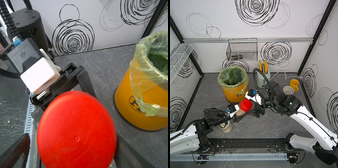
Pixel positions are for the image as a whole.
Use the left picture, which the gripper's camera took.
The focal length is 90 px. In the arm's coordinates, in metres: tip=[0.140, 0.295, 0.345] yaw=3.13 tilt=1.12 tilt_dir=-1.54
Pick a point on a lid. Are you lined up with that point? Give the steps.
Lid: pixel (76, 129)
Where the gripper would land if lowered vertically: (71, 137)
Offset right in the picture ≈ 0.007 m
Offset up in the picture ≈ -0.001 m
Picture right, in the arm's axes = (cos(yaw), sin(yaw)) = (cos(3.13), sin(3.13)) = (-1.000, 0.012)
Picture up, in the arm's axes = (-sin(yaw), cos(yaw)) = (-0.012, -1.000)
Move = offset right · picture right + offset up · picture up = 0.007 · (-1.000, 0.012) + (-0.001) · (-0.012, -1.000) = (-0.007, 0.001) m
Goal = tip + move = (0.140, 0.295) + (-0.007, 0.001) = (0.133, 0.296) m
Distance to move = √((-0.007)² + 0.001²) = 0.007 m
Lined up (within 0.02 m)? 0.007 < 0.02, so yes
